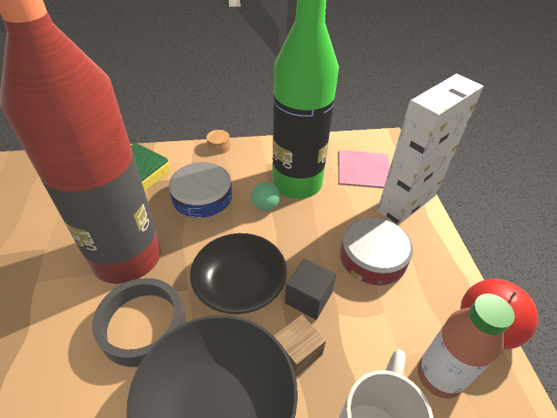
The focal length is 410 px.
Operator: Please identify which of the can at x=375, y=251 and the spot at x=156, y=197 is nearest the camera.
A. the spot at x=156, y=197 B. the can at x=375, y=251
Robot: B.
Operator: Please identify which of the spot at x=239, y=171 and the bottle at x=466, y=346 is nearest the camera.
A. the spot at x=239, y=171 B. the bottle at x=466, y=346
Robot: B.
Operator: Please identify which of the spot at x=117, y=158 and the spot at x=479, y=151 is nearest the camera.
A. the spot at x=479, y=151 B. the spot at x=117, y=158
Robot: B.
